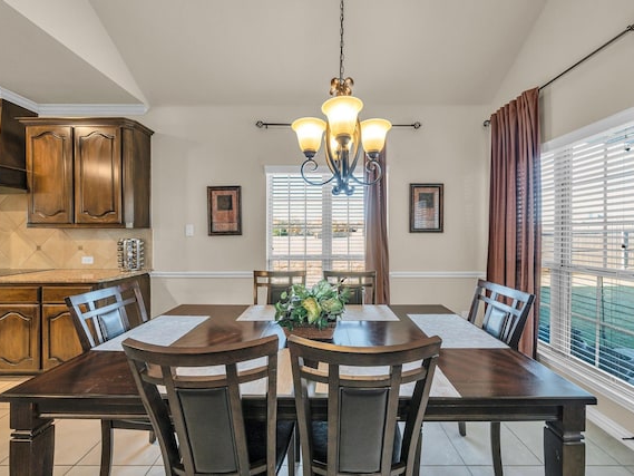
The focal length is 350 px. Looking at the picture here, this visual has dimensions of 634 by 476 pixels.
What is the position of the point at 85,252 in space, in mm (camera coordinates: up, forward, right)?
(-152, 3644, -2409)

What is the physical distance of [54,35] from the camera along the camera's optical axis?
2.52 m

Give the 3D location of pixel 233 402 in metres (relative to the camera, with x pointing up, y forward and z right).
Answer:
(-0.47, 1.00, -0.24)

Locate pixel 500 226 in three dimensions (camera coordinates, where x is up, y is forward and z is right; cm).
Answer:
(10, 311, 167)

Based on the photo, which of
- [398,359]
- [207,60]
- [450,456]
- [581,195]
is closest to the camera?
[398,359]

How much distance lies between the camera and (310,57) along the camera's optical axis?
3.14 m

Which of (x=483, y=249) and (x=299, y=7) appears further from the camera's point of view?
(x=483, y=249)

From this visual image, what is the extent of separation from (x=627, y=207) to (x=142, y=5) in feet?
12.4

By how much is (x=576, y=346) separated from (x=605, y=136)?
1.49 metres

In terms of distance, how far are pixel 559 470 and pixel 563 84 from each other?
2616 mm

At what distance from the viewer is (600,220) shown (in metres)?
2.31

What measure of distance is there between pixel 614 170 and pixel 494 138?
1230mm

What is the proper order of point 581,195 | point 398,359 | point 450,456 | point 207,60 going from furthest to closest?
point 207,60 > point 581,195 > point 450,456 > point 398,359

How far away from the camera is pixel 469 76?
3.29m

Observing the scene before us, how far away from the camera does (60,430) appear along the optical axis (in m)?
2.29

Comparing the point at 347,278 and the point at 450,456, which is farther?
the point at 347,278

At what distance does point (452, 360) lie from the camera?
139 cm

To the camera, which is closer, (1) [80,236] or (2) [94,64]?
(2) [94,64]

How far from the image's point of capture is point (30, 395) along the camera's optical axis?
1.13 m

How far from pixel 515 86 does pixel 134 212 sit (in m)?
3.76

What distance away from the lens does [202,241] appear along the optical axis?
3.68m

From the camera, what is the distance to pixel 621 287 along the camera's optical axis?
217 centimetres

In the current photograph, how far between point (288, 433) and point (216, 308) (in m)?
1.11
